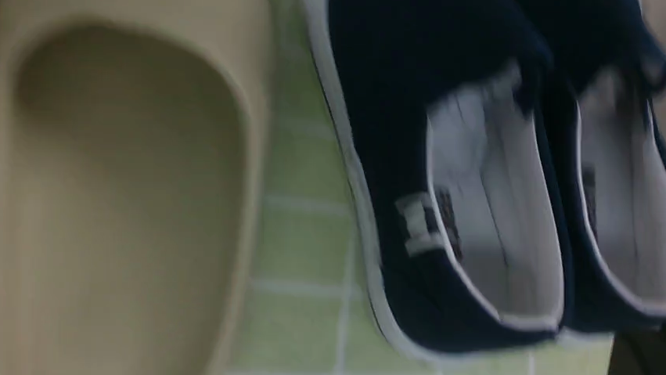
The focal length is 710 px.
For the spot at pixel 196,34 and the spot at pixel 244,367, which is farther from the camera?
the spot at pixel 244,367
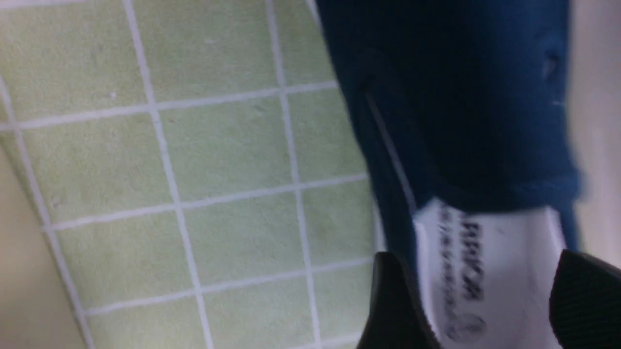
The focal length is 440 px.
For the spot at pixel 111,26 and the spot at pixel 307,165, which is farther from the camera?
the spot at pixel 307,165
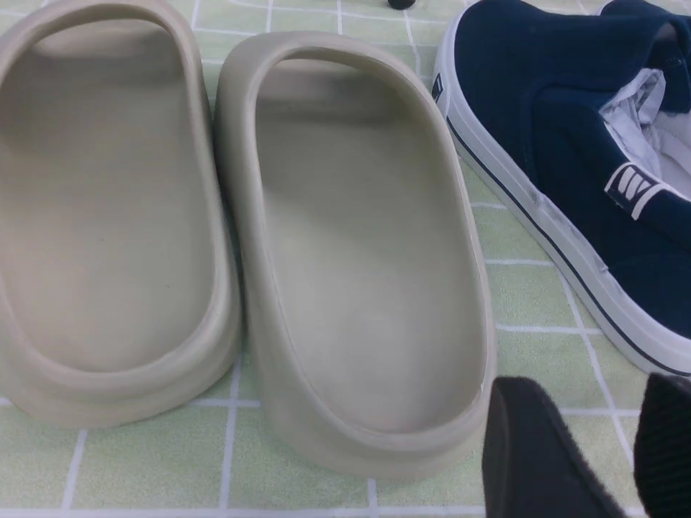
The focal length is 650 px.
For the spot at pixel 28,328 and the spot at pixel 33,154, which is farther from the camera?
the spot at pixel 33,154
